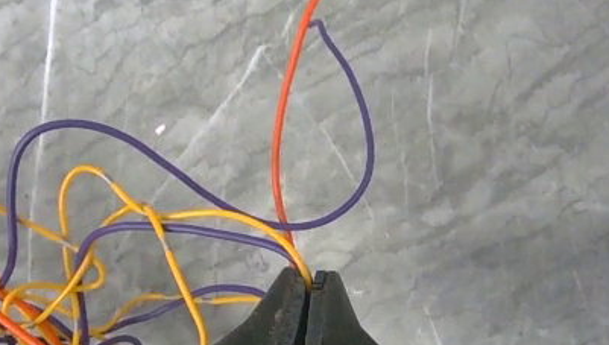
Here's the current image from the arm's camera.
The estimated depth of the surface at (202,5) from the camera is 23.3cm.
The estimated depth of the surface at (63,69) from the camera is 24.8cm.
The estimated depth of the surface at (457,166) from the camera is 20.6cm.
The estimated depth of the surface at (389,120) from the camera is 21.2cm.
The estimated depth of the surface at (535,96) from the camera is 20.0cm.
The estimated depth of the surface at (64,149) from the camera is 24.6cm.
